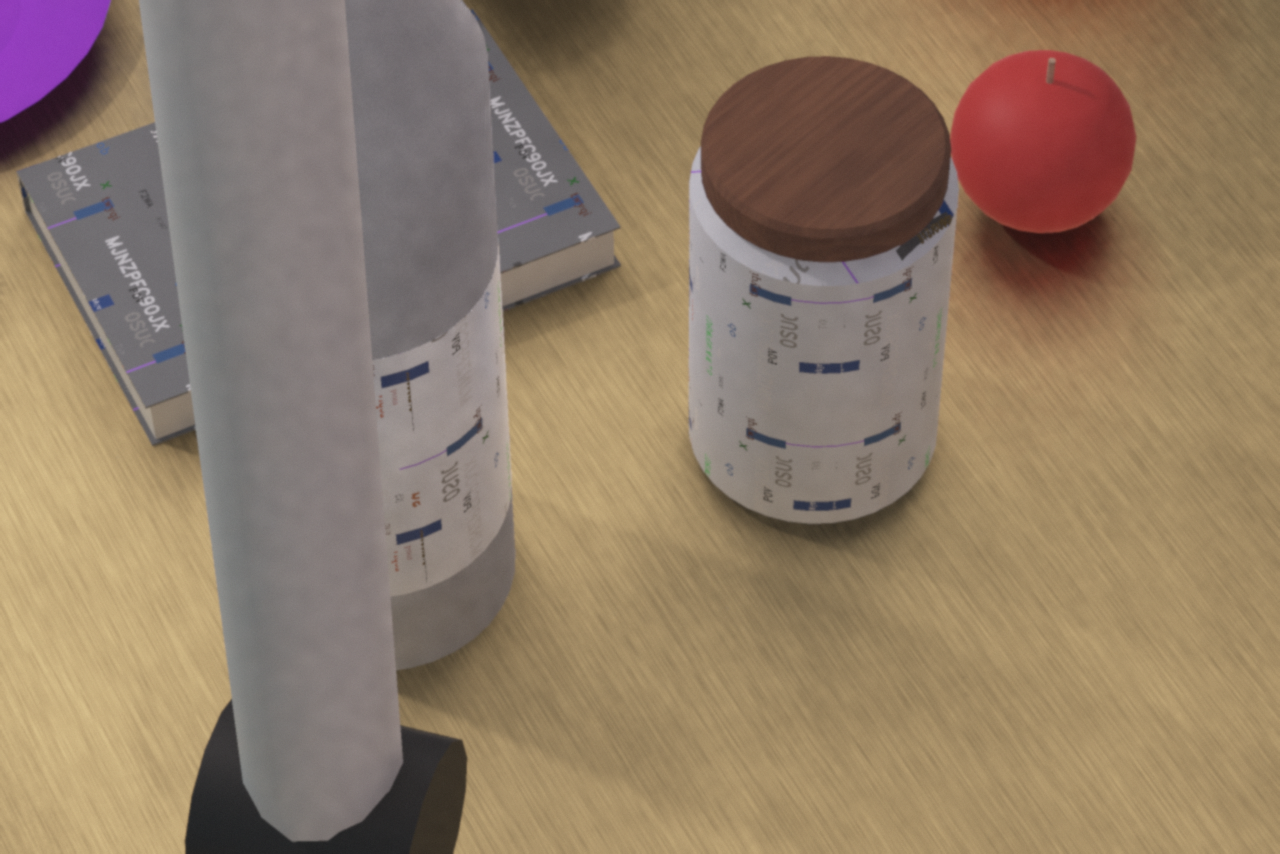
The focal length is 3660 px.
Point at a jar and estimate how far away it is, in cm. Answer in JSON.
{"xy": [819, 288], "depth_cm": 111.9}
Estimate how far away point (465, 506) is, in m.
1.135
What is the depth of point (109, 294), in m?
1.256
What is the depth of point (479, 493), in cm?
113.8
